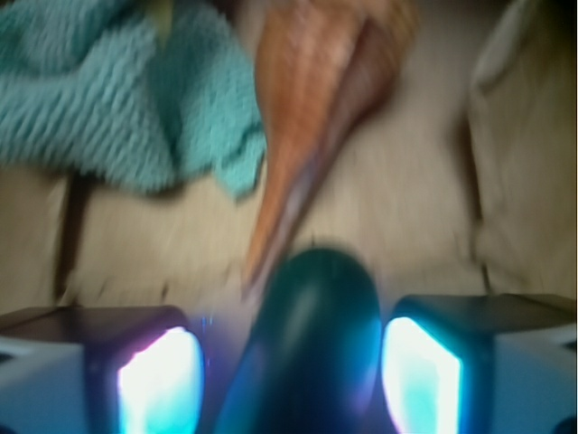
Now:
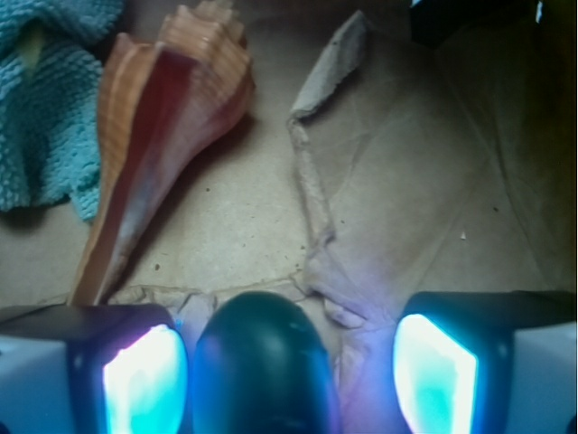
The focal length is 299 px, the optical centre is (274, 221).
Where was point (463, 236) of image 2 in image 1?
out of view
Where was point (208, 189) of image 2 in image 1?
[355, 156]
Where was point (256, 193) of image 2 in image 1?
[408, 157]
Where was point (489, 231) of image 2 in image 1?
out of view
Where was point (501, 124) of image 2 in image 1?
out of view
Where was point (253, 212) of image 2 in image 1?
[406, 176]
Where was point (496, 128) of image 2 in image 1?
out of view
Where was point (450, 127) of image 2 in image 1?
out of view
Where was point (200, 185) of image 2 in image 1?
[348, 150]
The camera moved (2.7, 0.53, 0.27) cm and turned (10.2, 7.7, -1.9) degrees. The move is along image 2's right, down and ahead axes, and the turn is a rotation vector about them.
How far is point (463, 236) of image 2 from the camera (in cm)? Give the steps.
Match in image 1: out of view, so can't triangulate
Depth ≈ 6.9 cm
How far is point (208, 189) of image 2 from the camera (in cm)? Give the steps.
Match in image 1: (355, 156)
Lens distortion: small
Corrected for the turn = (355, 156) rotated by (-10.2, -7.7, 1.9) degrees = (313, 213)
Shift in x = 313 − 208 = 105 px
Pixels from centre = 313 − 274 = 39 px
Depth = (focal length × move right − pixels from centre × move ahead) / shift = (299 × 2.7 − 39 × 0.27) / 105 = (807.3 − 10.53) / 105 = 796.77 / 105 = 7.6 cm
